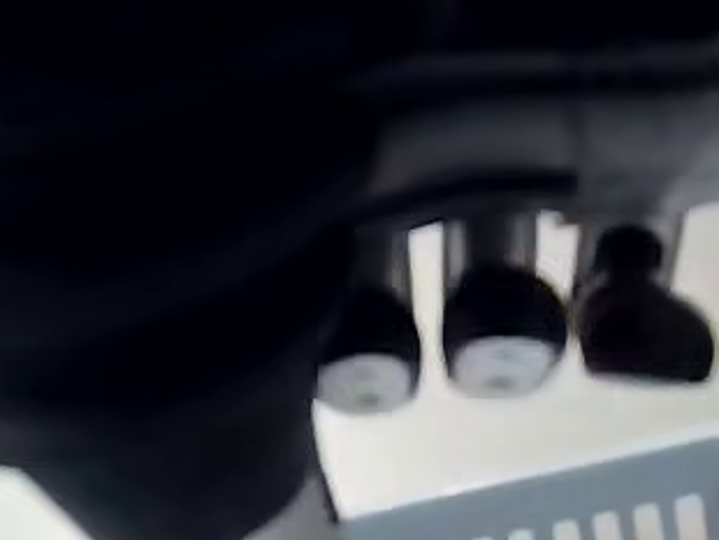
### The spot at pixel <420, 191> to the spot at pixel <140, 309>, how far? Use cm.
4

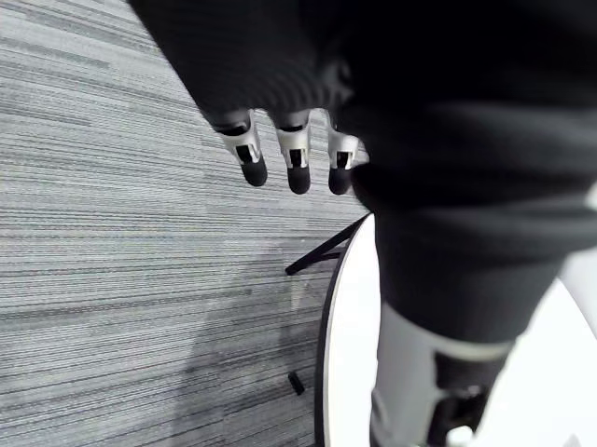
### The spot at pixel <222, 281> to the spot at pixel <185, 164>, how far? Use cm.
28

